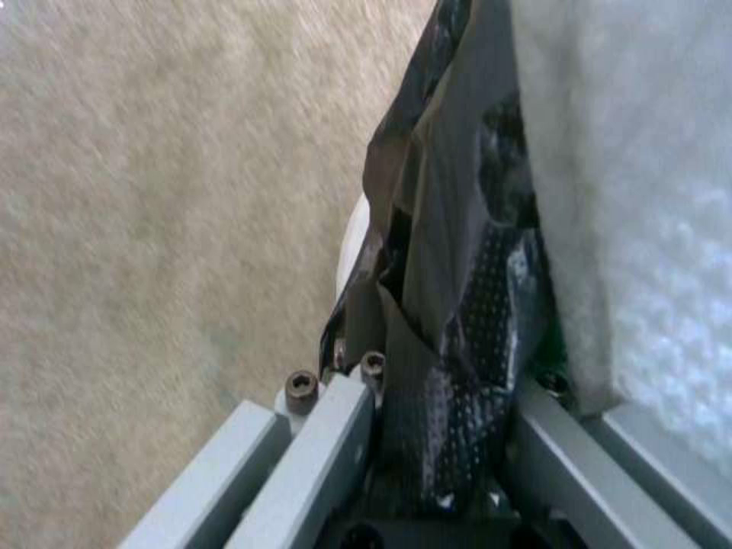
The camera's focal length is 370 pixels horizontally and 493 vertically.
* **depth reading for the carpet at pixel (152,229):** 33 cm.
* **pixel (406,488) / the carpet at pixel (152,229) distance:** 32 cm.
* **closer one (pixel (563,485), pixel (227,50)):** Pixel (563,485).
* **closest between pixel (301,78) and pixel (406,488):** Pixel (406,488).
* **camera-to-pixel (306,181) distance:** 39 cm.
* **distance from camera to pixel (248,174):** 37 cm.
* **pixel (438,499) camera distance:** 7 cm.
